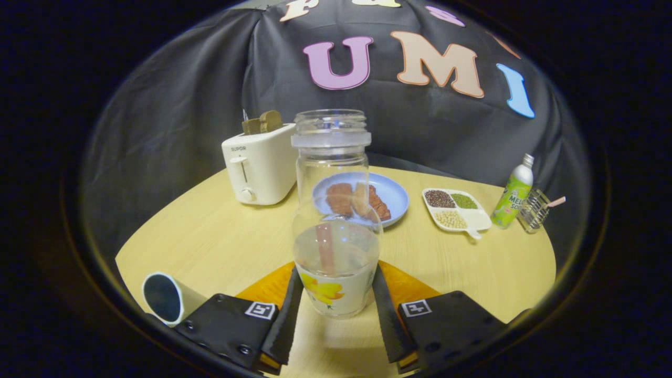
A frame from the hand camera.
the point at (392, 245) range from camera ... 26 cm
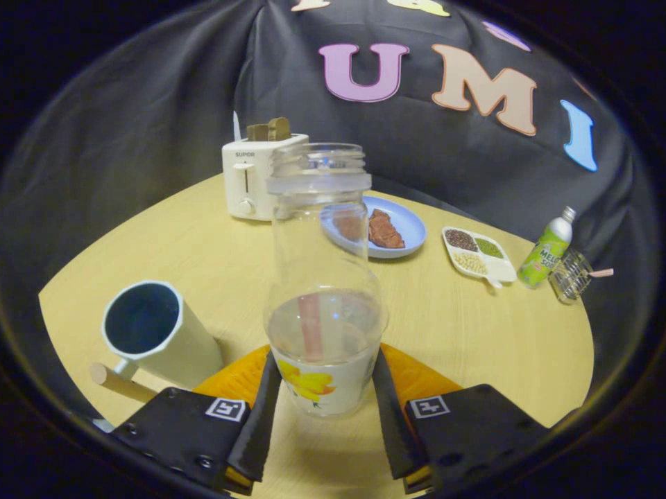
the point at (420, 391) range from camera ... 8 cm
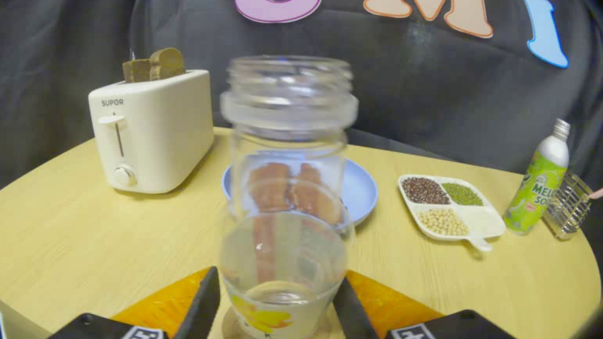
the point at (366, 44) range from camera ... 53 cm
